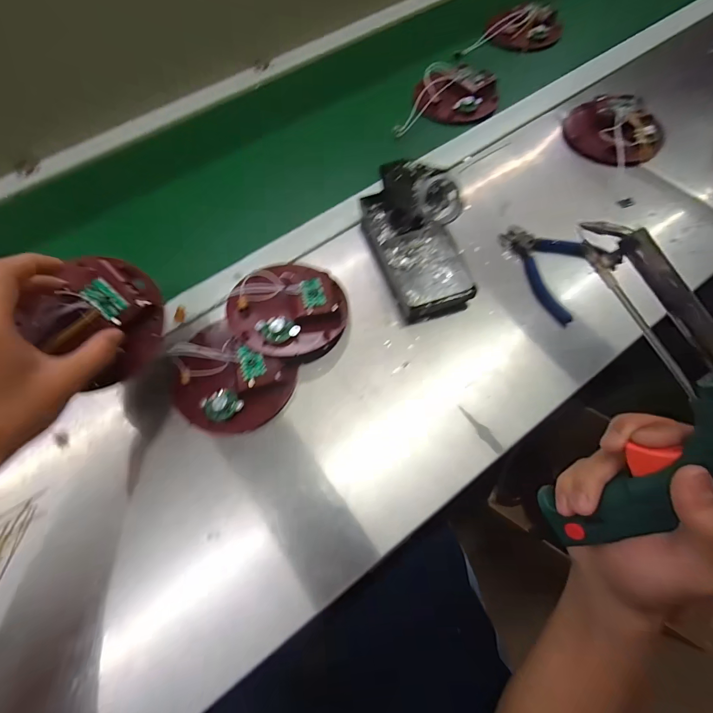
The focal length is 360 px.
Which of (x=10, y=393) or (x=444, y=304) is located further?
(x=444, y=304)

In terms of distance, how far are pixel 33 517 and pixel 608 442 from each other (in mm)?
457

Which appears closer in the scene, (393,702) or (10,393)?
(10,393)

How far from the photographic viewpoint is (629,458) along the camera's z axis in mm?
211

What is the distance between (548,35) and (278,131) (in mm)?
493

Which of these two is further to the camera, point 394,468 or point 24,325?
point 394,468

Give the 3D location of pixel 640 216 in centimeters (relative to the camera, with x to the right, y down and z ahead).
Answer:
(32.9, -16.3, 41.2)

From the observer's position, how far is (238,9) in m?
0.854

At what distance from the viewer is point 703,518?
0.575ft

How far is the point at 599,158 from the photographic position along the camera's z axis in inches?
18.11

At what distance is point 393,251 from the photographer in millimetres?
391

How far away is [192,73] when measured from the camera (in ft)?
2.831

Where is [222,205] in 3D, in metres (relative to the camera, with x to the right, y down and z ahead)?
(-0.186, -0.209, 0.492)

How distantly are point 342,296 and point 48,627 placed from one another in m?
0.441

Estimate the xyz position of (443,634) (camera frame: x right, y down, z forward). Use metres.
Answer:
(0.107, 0.343, 0.438)

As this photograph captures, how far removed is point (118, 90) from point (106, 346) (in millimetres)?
783

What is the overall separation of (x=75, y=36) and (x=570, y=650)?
43.81 inches

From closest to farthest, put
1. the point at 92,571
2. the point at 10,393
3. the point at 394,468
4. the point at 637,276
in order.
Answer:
the point at 637,276 < the point at 10,393 < the point at 92,571 < the point at 394,468

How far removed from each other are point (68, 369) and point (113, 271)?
3.80 inches

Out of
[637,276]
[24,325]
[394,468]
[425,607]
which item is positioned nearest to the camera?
[637,276]

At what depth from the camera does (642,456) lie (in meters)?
0.204

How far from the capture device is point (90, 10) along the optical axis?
65.9 centimetres

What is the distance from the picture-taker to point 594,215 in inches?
16.44
